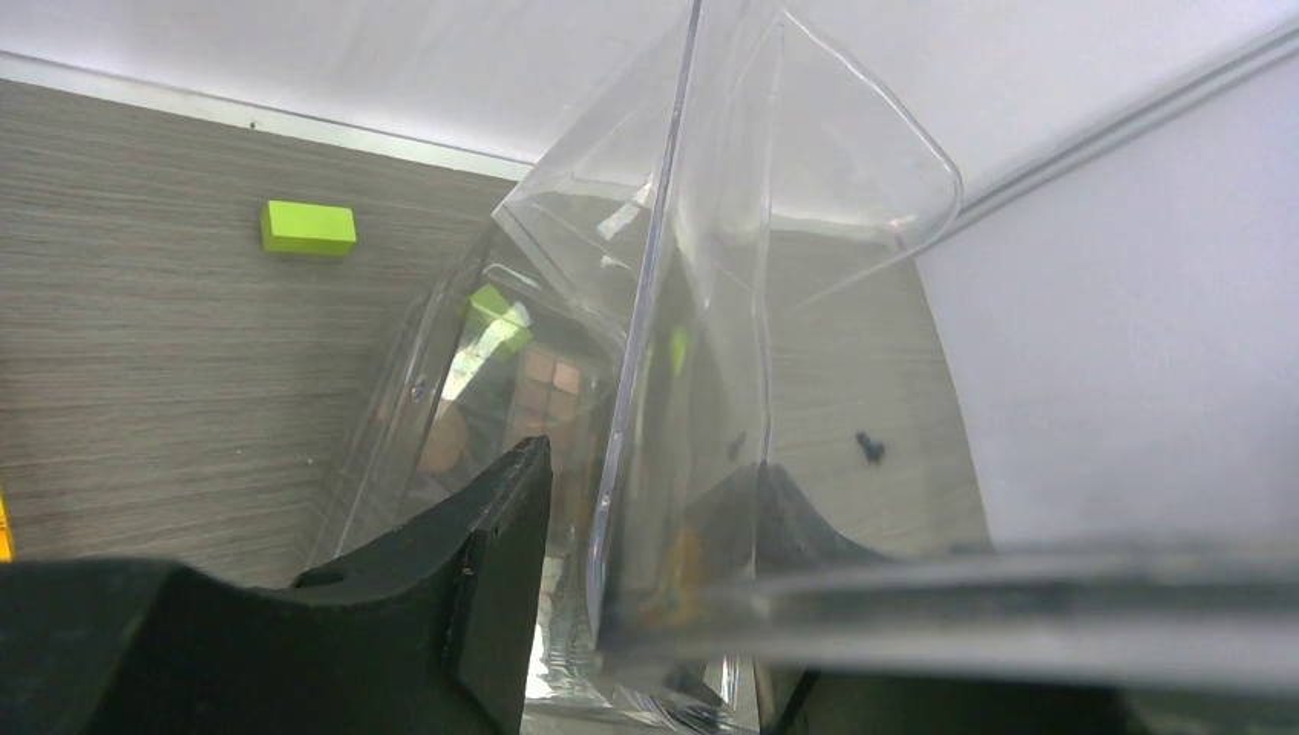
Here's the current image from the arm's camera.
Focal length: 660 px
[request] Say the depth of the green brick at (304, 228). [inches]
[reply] 16.2 in.
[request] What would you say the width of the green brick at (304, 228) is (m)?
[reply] 0.031 m.
